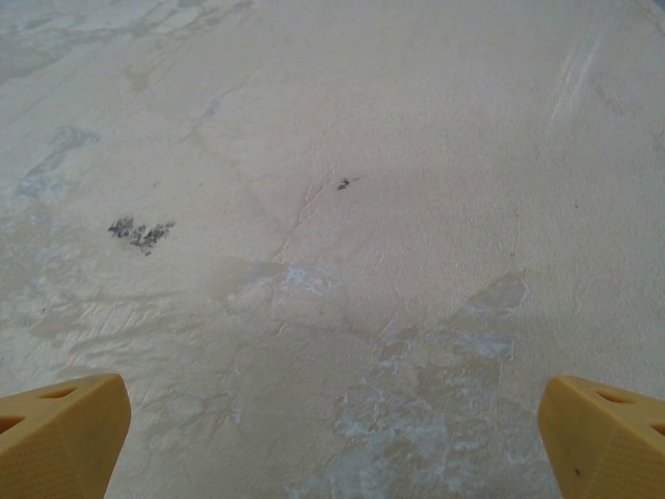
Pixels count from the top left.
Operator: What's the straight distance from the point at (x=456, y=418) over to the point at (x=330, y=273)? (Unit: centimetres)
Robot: 7.2 centimetres.
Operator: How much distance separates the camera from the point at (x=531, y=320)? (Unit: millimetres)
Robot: 154 millimetres.
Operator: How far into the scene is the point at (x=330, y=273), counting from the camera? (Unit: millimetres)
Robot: 173 millimetres.
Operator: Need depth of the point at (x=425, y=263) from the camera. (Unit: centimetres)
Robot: 17.2 centimetres.
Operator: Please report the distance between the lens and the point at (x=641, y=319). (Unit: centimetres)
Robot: 15.2 centimetres.
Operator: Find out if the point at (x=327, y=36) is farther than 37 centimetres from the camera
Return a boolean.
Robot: False
